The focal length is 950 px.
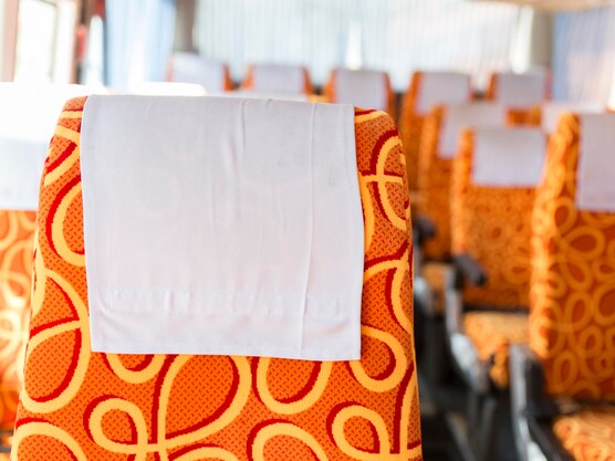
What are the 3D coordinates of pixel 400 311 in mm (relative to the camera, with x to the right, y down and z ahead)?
(106, 91, 1076)

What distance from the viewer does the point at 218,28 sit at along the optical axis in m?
9.21

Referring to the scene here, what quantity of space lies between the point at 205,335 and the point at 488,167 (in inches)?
73.1

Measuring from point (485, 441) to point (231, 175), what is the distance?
1.60 metres

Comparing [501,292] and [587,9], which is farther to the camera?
[587,9]

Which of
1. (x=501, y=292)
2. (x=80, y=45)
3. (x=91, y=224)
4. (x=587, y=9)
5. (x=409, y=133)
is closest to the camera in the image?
(x=91, y=224)

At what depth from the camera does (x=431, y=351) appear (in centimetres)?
315

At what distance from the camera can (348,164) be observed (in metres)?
1.07

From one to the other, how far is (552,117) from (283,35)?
5.82 m

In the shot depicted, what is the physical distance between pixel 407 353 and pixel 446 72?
5.46m

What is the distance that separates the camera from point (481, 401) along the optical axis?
2405mm

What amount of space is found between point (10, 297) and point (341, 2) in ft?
27.8

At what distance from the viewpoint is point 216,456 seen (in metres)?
1.09

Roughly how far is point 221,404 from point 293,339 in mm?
111

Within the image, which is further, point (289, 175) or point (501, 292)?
point (501, 292)

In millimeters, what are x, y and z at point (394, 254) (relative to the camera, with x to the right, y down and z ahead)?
(97, 27, 1066)

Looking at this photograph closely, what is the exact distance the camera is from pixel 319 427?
108cm

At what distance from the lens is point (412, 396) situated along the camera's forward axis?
109 centimetres

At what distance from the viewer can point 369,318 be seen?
1.08 m

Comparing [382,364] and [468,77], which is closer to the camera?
[382,364]

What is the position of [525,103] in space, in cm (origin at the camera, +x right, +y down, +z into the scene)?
(166, -96, 723)

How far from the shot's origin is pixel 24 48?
12.0ft

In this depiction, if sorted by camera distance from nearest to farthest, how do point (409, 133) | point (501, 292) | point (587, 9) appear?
point (501, 292), point (409, 133), point (587, 9)
